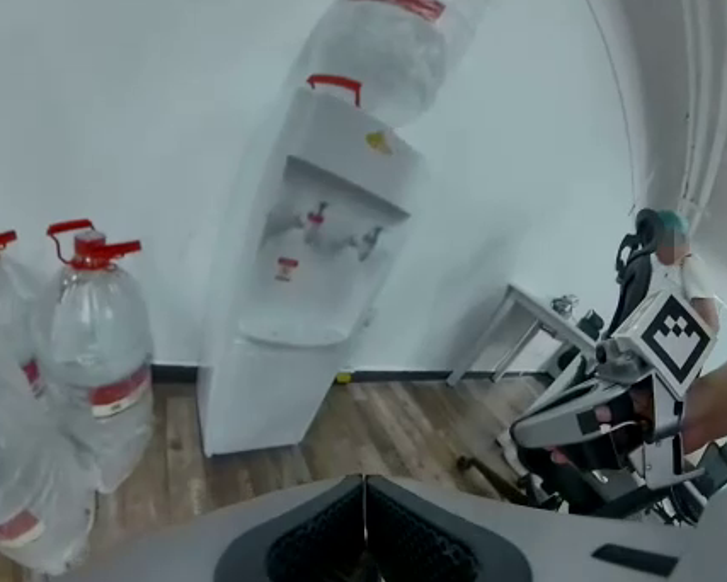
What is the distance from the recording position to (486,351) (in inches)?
67.18

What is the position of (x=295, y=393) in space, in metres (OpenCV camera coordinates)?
(-0.168, 0.247, 0.576)

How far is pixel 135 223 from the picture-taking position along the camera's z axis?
1.618 ft

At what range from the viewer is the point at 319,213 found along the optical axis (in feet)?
1.33

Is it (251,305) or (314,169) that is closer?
(314,169)

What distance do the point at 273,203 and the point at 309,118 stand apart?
12.7cm

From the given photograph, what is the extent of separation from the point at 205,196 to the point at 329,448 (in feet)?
2.72

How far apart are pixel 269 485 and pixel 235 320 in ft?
1.62

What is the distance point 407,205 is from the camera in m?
0.47

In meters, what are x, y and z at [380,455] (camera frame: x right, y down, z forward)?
(0.065, 0.601, 0.815)

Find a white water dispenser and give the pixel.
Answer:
(303,266)

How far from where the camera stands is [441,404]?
1.34 metres

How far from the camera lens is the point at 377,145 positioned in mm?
387

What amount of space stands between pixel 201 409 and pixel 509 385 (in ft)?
8.36

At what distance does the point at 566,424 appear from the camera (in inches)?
6.12

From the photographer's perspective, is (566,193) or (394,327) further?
(566,193)

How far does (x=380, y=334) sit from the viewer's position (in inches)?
42.86

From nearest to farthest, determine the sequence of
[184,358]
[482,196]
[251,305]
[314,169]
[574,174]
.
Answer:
[314,169] → [251,305] → [184,358] → [482,196] → [574,174]
